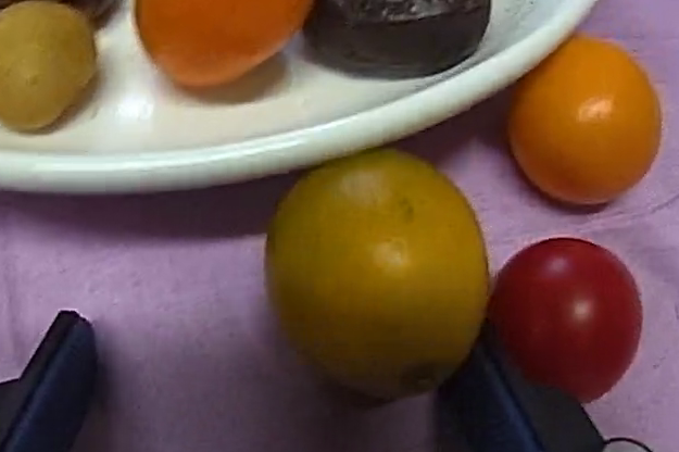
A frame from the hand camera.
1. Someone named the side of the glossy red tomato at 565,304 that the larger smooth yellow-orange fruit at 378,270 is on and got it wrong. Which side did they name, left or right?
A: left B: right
B
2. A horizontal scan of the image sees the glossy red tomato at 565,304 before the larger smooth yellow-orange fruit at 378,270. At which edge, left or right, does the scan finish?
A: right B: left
B
